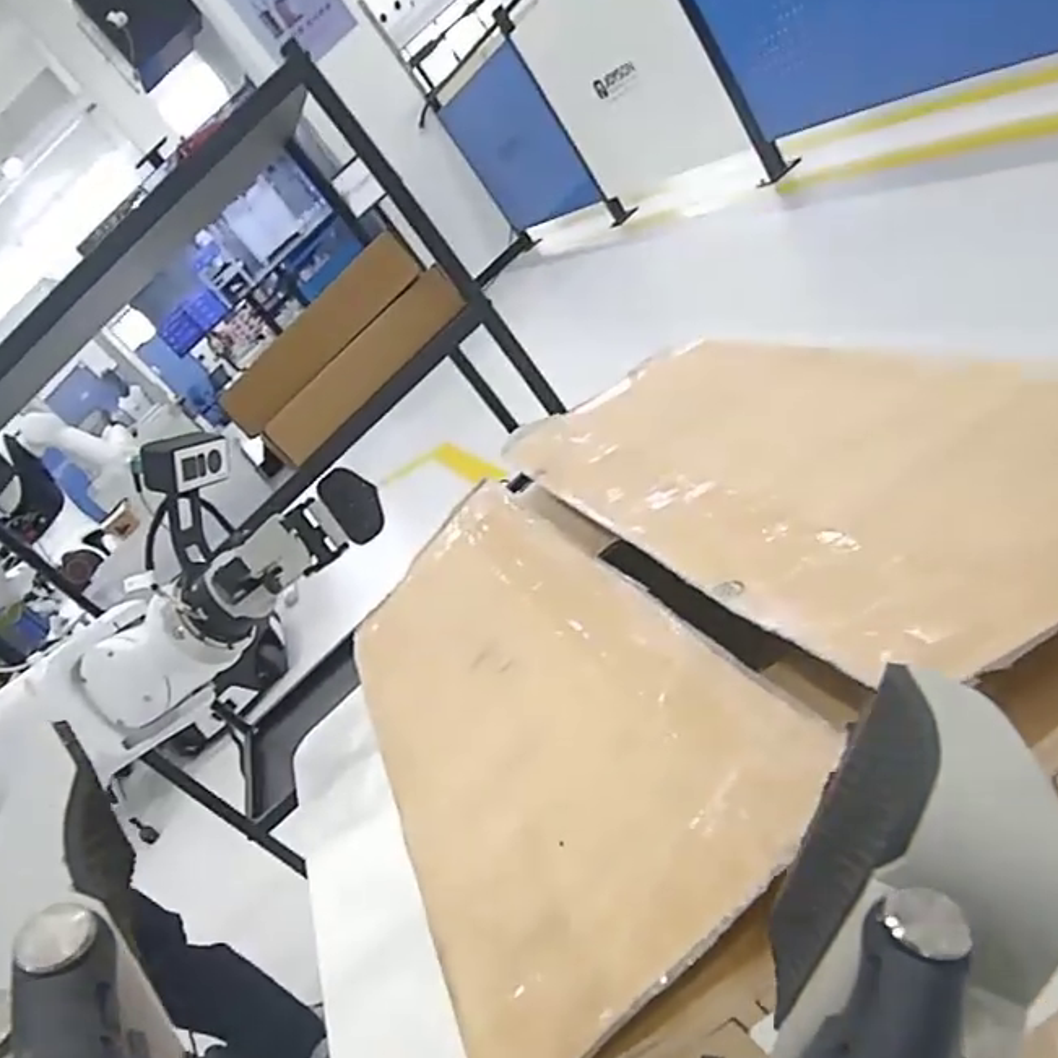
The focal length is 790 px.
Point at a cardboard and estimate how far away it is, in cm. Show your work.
Pixel: (429, 304)
Edge pixels: (277, 450), (451, 282)
Size in pixels = √((451 - 277)² + (450 - 282)²) = 242 px
Physical size ≈ 30.7 cm
Distance = focal length · physical size / size in pixels = 790 · 30.7 / 242 = 100.2 cm
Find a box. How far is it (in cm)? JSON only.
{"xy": [1042, 501], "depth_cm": 18.4}
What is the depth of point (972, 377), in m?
0.235
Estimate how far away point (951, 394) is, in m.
0.235
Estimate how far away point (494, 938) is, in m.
0.214
